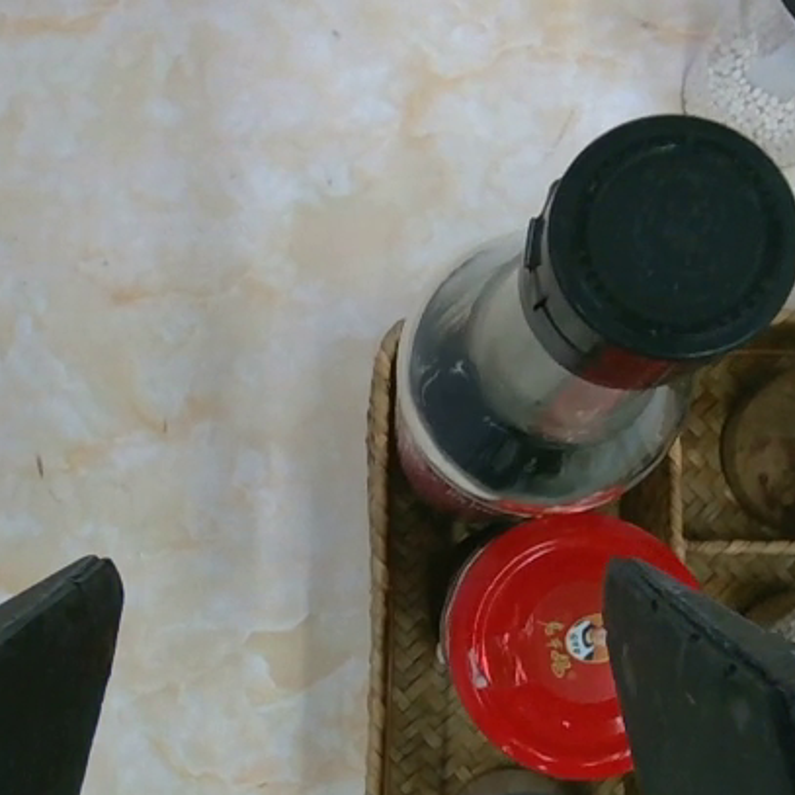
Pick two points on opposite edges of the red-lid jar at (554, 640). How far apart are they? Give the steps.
Actual span ≈ 6.3 cm
Endpoints: (511, 757), (600, 517)
Span in the image = √((600 − 511)² + (757 − 517)²) = 256 px
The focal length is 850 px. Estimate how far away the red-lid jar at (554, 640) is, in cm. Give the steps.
Depth = focal length × actual span / span in the image = 850 × 6.3 / 256 = 20.9 cm
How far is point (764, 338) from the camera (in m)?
0.322
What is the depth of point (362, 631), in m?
0.348
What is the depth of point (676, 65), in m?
0.366
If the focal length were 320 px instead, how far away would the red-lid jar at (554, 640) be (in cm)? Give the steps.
Depth = focal length × actual span / span in the image = 320 × 6.3 / 256 = 7.9 cm
